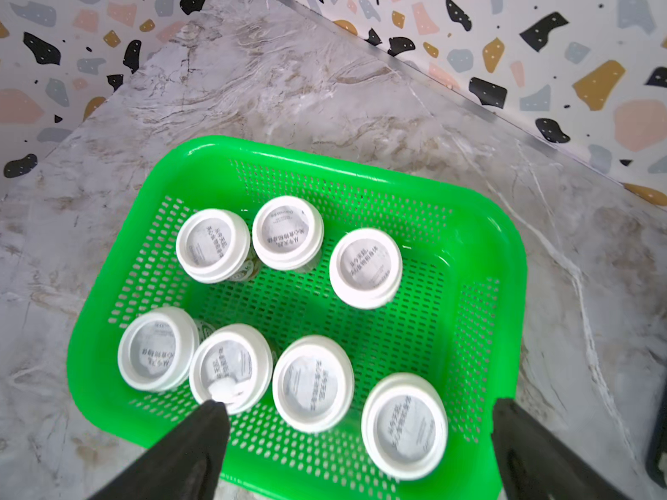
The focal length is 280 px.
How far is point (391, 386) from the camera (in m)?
0.235
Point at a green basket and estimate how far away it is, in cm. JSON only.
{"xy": [446, 333], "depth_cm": 31.7}
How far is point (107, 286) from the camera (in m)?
0.263
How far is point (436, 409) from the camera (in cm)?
22.8
